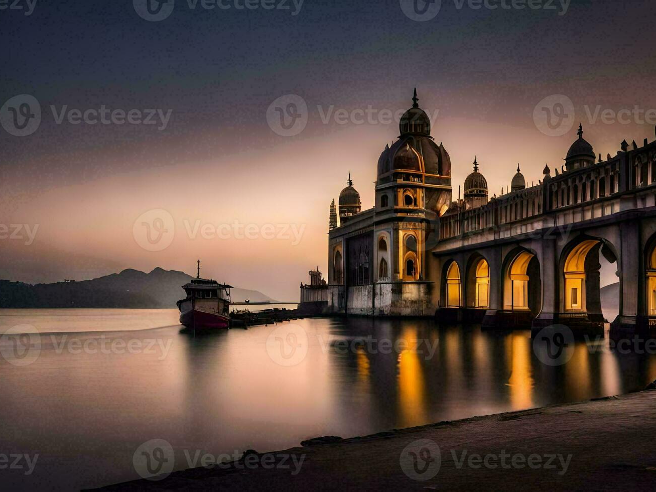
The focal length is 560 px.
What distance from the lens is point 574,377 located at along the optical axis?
18.1 meters

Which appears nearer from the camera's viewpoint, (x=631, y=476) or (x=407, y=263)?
(x=631, y=476)

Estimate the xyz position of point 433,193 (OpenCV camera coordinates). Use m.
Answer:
(11.55, -5.77, 61.32)

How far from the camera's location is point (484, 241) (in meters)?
44.1

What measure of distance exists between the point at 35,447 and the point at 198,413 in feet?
12.9

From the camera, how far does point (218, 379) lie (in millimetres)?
20035

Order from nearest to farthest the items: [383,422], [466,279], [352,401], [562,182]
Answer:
[383,422]
[352,401]
[562,182]
[466,279]

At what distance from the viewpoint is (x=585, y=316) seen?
1322 inches

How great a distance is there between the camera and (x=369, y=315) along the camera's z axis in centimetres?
6184

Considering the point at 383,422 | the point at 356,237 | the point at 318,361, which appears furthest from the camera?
the point at 356,237

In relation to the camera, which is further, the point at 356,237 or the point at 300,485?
the point at 356,237

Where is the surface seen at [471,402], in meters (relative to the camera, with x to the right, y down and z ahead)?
(3.57, 3.91, 14.00)

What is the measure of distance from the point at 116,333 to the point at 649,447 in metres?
53.5

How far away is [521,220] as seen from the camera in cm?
3846

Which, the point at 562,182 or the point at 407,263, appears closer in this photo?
the point at 562,182

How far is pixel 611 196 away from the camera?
2833cm

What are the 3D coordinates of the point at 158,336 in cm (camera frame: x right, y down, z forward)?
(-1450, 775, 4778)

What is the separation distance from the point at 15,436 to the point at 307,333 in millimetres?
30879

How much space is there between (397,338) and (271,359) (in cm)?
1123

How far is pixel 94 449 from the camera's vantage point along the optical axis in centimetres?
1072

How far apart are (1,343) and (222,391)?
30.8 meters

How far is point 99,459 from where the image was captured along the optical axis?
1008 cm

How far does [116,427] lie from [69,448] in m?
1.84
